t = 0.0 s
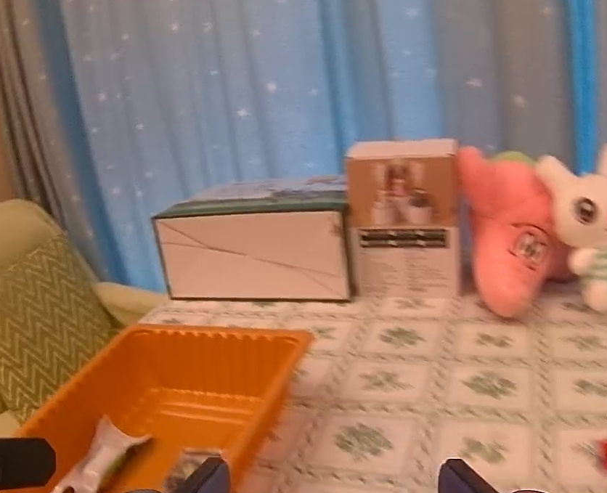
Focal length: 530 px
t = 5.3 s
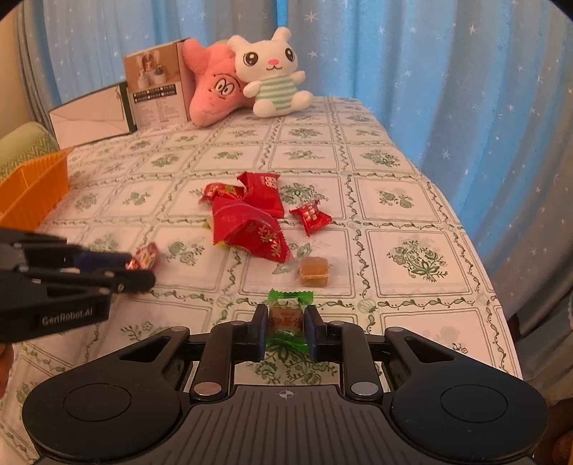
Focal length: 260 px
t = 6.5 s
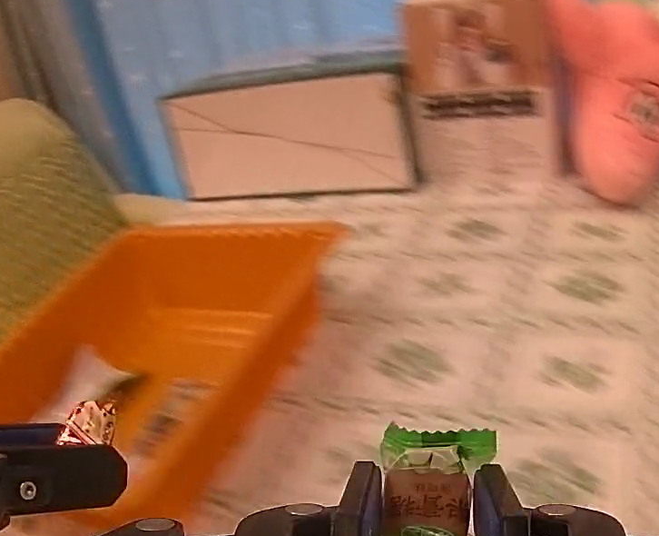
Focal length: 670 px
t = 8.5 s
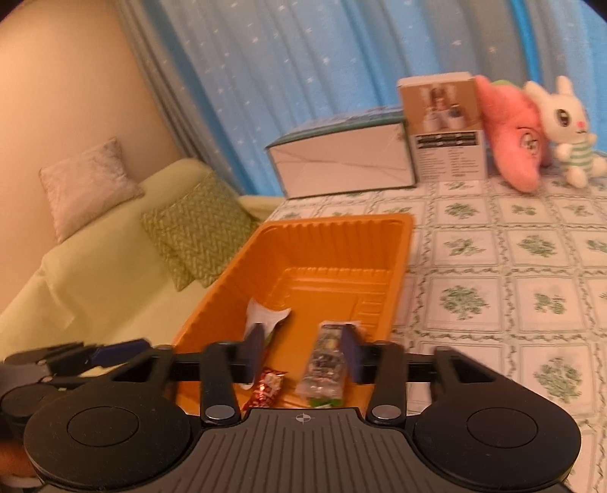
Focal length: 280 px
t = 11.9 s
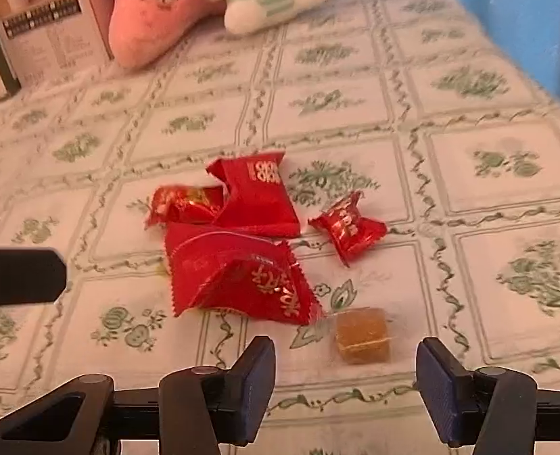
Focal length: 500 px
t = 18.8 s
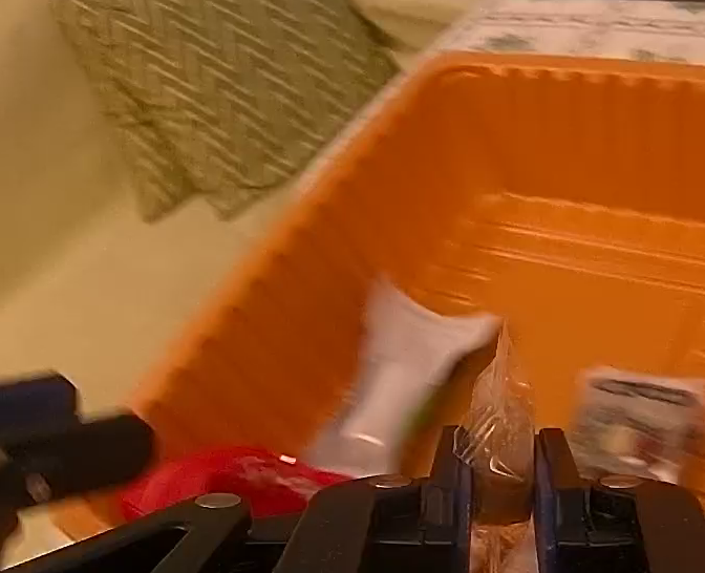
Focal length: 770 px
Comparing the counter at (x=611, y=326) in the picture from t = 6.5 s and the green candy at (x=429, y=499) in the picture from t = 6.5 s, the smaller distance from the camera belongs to the green candy.
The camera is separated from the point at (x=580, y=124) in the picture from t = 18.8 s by 13.0 inches.
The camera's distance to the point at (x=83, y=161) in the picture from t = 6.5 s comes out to 54.6 inches.
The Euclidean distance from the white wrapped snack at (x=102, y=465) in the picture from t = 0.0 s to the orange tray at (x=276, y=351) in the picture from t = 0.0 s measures 7.6 inches.
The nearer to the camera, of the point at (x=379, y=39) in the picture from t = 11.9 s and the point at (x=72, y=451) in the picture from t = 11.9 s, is the point at (x=72, y=451) in the picture from t = 11.9 s.
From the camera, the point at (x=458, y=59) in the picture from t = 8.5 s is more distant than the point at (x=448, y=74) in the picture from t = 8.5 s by 4.6 inches.
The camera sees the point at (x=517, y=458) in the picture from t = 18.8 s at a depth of 4.8 inches.
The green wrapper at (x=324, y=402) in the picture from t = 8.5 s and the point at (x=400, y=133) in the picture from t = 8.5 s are 16.1 inches apart.
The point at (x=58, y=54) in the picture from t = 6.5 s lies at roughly 56.9 inches from the camera.
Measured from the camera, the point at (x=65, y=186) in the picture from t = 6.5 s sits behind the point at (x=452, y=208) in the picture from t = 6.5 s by 28.1 inches.
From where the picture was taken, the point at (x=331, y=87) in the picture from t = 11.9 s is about 14.2 inches away.
